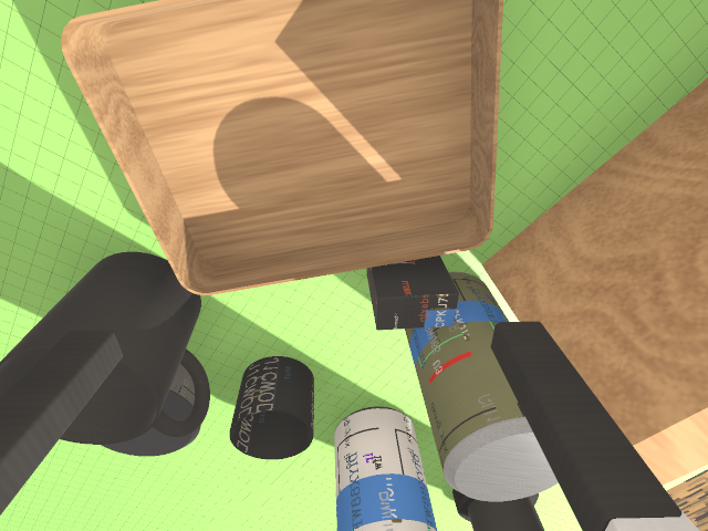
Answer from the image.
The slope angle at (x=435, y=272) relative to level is 90°.
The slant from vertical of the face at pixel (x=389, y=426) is 0°.
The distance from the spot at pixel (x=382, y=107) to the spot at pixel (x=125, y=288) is 17.0 centimetres.
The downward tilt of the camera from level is 57°.
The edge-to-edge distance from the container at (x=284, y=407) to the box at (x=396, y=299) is 9.5 centimetres.
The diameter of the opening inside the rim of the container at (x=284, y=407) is 5.5 centimetres.
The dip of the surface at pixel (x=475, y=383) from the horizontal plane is 90°.
